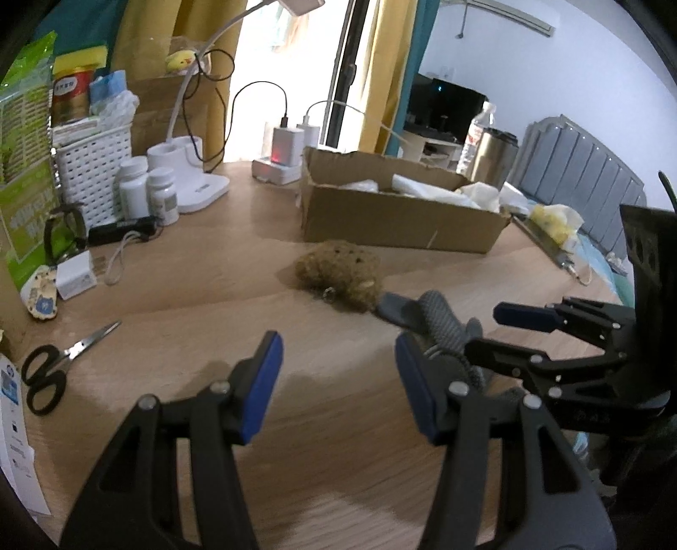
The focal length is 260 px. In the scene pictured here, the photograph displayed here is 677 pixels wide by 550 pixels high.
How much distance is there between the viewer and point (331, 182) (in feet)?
1.11

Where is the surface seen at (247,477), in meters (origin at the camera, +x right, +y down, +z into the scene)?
(-0.047, 0.107, 0.099)

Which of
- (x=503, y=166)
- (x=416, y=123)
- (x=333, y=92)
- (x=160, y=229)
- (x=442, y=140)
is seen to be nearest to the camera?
(x=160, y=229)

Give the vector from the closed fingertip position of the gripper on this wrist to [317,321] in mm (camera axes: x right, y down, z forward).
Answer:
(-14, 1, 61)

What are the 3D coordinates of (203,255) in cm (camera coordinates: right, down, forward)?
(-12.5, -1.7, 22.0)

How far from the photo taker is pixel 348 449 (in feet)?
0.40

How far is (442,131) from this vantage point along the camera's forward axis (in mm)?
1633

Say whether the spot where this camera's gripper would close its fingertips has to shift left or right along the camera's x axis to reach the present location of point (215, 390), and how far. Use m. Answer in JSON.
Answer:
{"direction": "left", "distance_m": 0.040}

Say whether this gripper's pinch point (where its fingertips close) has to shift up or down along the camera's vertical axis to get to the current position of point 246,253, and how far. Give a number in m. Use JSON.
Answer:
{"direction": "up", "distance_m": 0.054}

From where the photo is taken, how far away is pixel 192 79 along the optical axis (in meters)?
0.24

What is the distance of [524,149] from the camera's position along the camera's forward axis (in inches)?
61.01

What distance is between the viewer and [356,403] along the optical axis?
147 mm

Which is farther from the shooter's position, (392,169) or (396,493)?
(392,169)

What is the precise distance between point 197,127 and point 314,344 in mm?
378

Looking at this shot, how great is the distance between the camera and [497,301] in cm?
24.8

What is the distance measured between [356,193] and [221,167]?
0.981ft

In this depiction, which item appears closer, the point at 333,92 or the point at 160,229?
the point at 160,229

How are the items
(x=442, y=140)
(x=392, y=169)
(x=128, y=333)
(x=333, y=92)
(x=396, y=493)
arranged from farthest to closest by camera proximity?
(x=442, y=140)
(x=333, y=92)
(x=392, y=169)
(x=128, y=333)
(x=396, y=493)

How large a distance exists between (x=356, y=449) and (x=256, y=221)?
0.25 meters

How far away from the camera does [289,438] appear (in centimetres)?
12.2

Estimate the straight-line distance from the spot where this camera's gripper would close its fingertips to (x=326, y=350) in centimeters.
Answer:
4.7

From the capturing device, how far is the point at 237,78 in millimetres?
1038

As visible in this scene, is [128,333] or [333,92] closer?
[128,333]

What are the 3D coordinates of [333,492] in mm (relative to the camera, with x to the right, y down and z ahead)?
(-2, 116, 101)

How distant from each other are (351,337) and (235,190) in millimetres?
270

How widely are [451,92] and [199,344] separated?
2.12 meters

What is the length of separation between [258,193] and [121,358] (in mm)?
274
